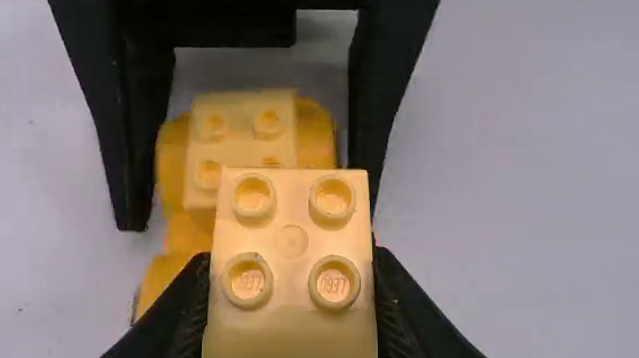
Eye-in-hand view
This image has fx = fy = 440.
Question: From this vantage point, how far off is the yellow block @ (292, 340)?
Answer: 7.7 cm.

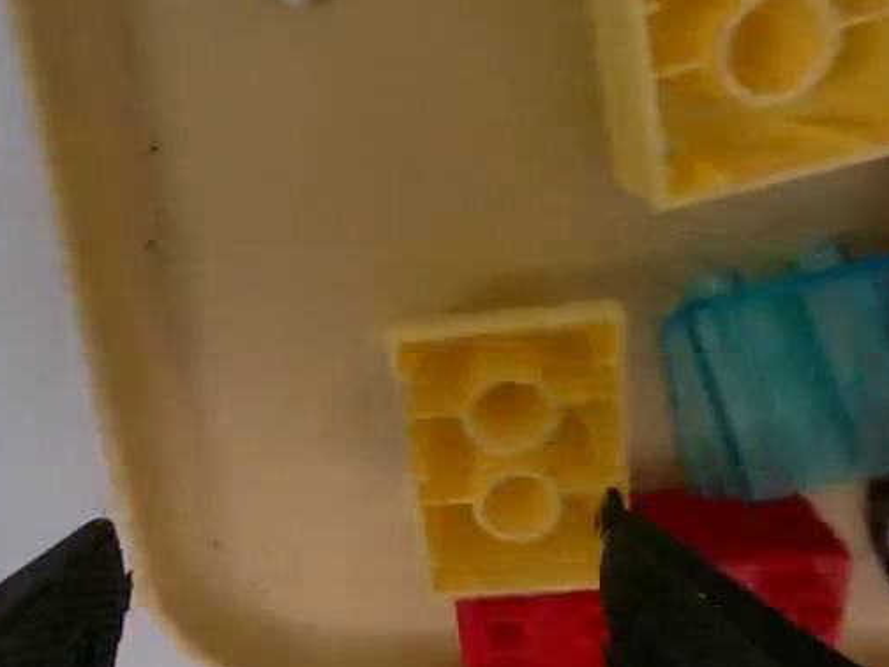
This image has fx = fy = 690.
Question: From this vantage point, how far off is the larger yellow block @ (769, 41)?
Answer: 8.1 cm.

